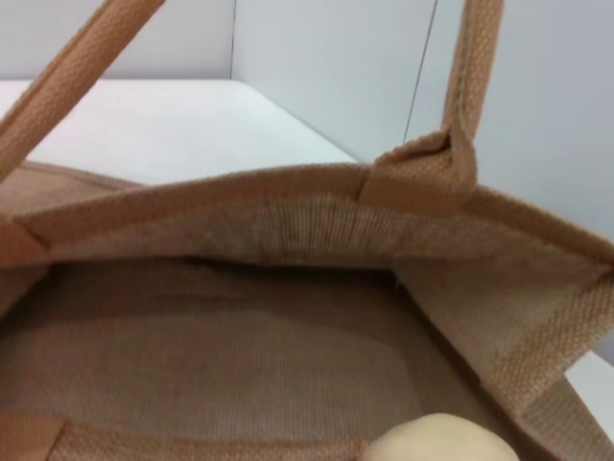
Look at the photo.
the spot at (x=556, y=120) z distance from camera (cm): 39
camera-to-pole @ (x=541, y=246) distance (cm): Not in this picture.
